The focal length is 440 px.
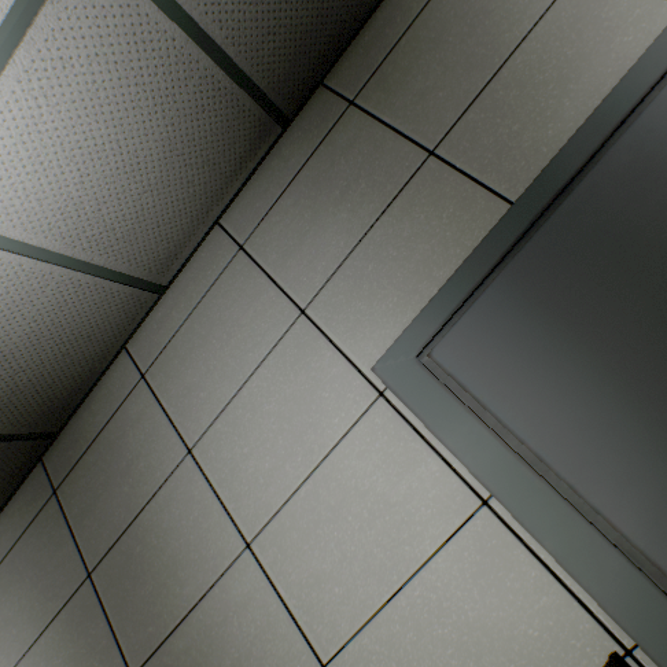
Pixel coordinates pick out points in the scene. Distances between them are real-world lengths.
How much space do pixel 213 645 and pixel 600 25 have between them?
2695 millimetres

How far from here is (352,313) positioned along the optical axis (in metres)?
1.73

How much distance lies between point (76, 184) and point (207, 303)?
2.35 ft

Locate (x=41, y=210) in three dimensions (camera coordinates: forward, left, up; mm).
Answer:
(1613, 1048, 448)

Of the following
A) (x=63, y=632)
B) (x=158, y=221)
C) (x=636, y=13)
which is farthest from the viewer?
(x=63, y=632)

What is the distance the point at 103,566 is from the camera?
215cm

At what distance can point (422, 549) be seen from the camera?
1467 mm

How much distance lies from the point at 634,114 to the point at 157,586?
256 cm

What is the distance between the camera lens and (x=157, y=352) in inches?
87.1

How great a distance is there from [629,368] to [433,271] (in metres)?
0.69

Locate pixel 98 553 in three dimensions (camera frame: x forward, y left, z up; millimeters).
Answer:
(2175, 1105, -1031)

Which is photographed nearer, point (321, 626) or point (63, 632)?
point (321, 626)

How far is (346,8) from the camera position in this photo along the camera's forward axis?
5.91 ft

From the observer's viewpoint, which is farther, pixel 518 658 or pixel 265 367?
pixel 265 367

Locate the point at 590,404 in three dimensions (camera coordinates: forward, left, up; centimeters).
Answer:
(128, -76, -21)

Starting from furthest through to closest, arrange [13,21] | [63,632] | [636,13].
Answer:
1. [63,632]
2. [636,13]
3. [13,21]

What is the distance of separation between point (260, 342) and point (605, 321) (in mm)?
1302

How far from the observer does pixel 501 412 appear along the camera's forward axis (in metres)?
1.40

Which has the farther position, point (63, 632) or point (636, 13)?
point (63, 632)

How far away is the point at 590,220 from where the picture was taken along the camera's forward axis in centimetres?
135

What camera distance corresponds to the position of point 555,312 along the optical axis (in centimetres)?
136

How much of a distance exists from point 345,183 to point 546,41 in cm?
90

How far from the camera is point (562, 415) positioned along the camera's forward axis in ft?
4.30
